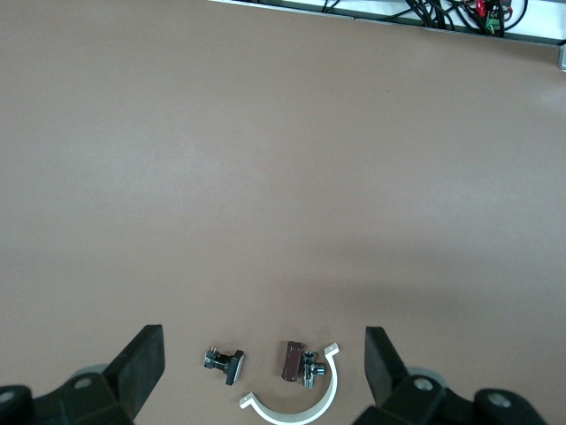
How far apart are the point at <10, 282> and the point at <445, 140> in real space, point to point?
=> About 80.5 centimeters
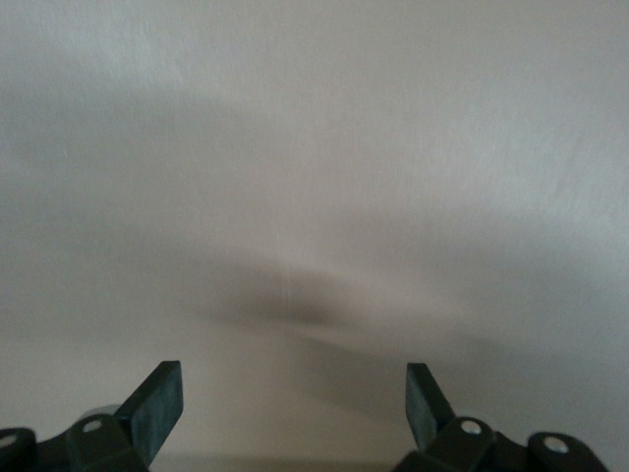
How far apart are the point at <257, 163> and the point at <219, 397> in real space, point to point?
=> About 13.9 centimeters
